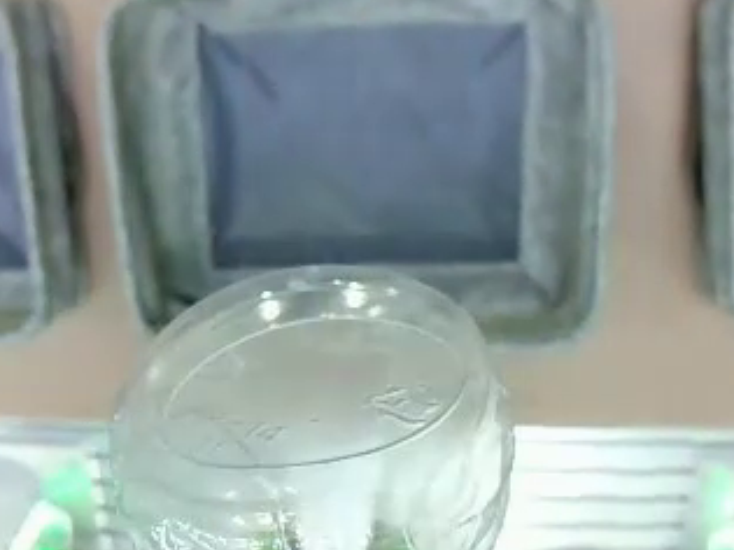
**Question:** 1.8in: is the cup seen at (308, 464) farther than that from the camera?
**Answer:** yes

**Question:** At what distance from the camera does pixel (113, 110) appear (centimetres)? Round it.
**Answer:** The camera is 47cm from pixel (113, 110).

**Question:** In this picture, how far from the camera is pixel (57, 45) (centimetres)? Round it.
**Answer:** About 53cm.

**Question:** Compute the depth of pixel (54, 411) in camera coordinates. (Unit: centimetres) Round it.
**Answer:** Maybe 62cm.

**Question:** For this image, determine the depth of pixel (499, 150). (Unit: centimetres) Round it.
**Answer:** 54cm from the camera.

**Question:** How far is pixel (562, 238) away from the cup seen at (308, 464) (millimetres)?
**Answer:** Roughly 469mm in a straight line.

